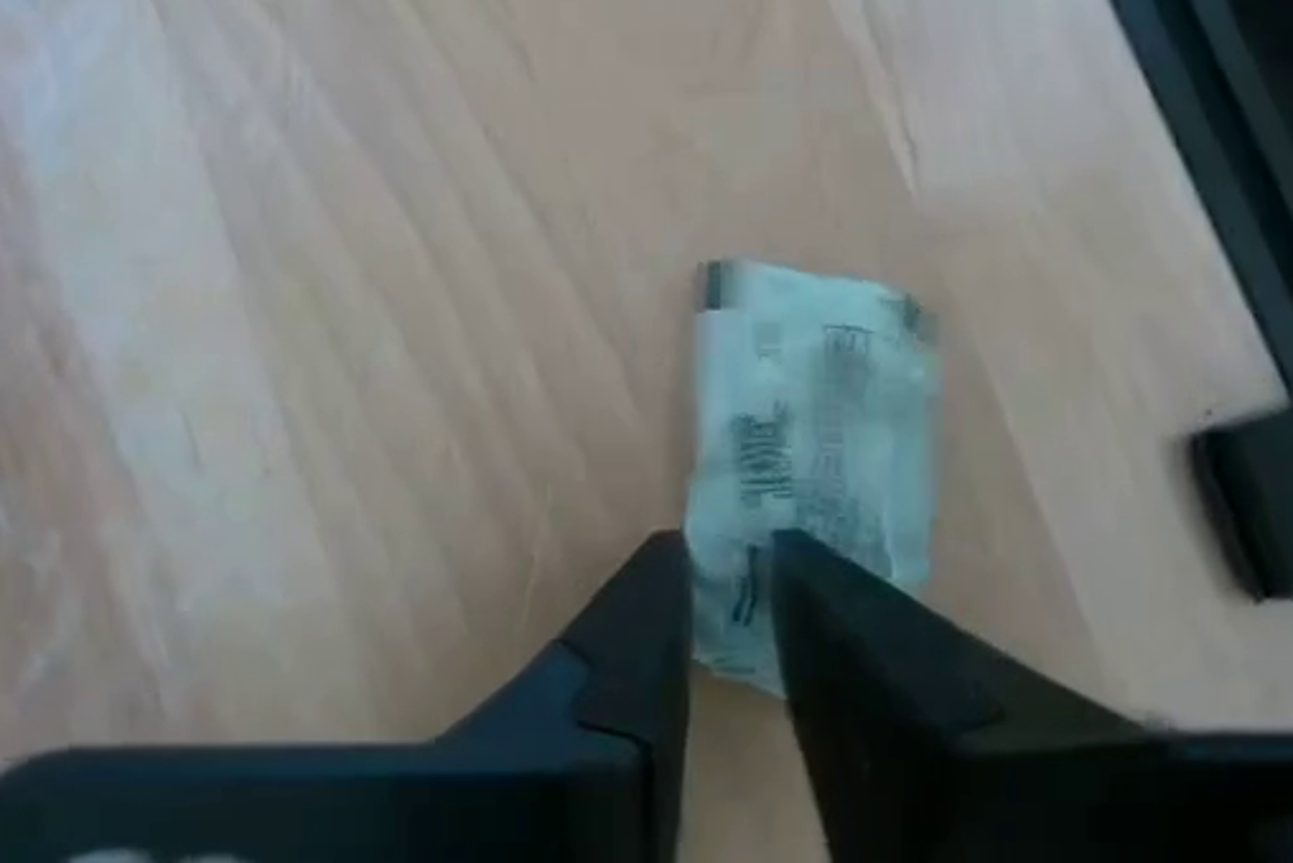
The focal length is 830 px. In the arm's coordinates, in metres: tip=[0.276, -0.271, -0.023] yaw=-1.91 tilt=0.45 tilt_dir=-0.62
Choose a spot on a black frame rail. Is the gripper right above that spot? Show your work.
Black frame rail: pixel (1251, 179)
Spot straight below the gripper: (722, 557)
Error right in the image ≈ 0.067 m
Error up in the image ≈ 0.049 m
Image right, in the arm's axes = (cos(yaw), sin(yaw)) = (cos(-1.91), sin(-1.91)) = (-0.333, -0.943)
Image up, in the arm's axes = (-sin(yaw), cos(yaw)) = (0.943, -0.333)
Move = error right · image right + error up · image up = 0.067 · (-0.333, -0.943) + 0.049 · (0.943, -0.333) = (0.024, -0.079) m
New position = tip + move = (0.276, -0.271) + (0.024, -0.079) = (0.300, -0.350) m
Length of the move = √(0.024² + (-0.079)²) = 0.083 m
Lined up (within 0.02 m)? 0.083 ≥ 0.02, so no
